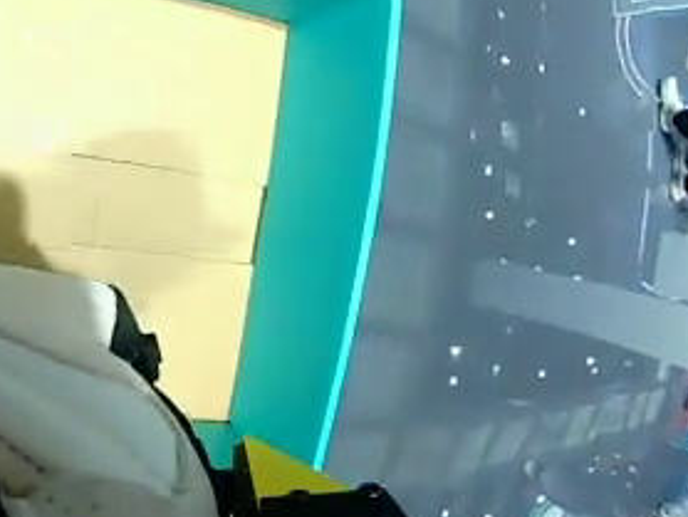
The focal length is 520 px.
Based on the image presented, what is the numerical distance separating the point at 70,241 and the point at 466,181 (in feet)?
1.35

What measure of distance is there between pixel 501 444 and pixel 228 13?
0.64 m

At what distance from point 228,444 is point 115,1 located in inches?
14.44

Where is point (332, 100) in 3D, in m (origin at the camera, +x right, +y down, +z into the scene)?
(-0.005, -0.113, 0.369)

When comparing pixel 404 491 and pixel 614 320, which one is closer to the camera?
pixel 404 491

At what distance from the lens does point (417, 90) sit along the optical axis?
1.692 feet

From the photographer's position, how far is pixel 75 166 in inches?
13.61

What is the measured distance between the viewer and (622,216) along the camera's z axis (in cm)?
80.0

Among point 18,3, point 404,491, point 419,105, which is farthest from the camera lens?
point 404,491

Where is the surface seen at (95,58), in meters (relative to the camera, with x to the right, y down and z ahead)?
(-0.179, -0.153, 0.341)

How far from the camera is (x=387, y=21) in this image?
326 mm

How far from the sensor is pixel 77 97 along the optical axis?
339 mm

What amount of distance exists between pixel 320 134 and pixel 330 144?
0.02 meters

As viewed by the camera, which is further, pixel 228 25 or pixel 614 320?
pixel 614 320

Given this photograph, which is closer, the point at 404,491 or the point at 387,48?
the point at 387,48

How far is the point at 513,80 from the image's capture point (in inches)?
23.55

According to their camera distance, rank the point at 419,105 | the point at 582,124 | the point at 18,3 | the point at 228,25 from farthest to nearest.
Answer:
the point at 582,124 → the point at 419,105 → the point at 228,25 → the point at 18,3

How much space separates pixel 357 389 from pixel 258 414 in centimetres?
15.4

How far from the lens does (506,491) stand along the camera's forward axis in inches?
29.00

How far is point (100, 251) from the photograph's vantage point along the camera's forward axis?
36.5 cm

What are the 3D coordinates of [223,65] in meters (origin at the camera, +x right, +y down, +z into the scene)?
(-0.092, -0.157, 0.398)

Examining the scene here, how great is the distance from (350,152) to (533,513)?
77.2 cm

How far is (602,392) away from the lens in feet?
2.82
